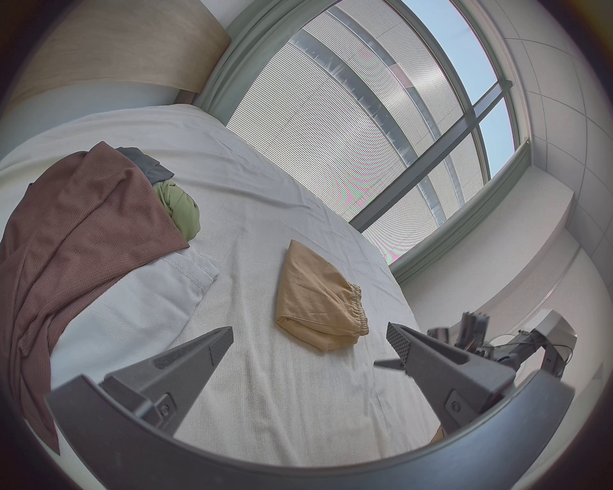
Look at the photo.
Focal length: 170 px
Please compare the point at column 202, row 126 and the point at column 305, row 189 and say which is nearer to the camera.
The point at column 202, row 126
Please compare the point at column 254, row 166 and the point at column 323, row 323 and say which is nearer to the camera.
The point at column 323, row 323
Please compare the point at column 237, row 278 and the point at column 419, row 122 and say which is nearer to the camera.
The point at column 237, row 278
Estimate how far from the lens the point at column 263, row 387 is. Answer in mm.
192 millimeters
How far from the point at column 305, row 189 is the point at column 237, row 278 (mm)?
924 millimeters
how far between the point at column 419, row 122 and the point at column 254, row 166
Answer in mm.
1373 millimeters
